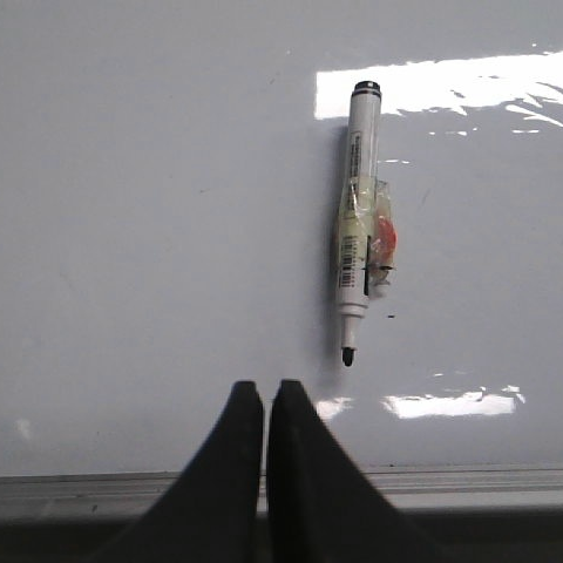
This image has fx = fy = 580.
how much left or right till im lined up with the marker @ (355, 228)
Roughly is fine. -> That's 4 cm right.
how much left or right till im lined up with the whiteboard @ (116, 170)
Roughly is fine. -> That's 7 cm left.
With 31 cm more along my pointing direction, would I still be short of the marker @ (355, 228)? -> No
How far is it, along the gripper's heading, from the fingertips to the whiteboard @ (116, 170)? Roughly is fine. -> 19 cm along the approach axis.
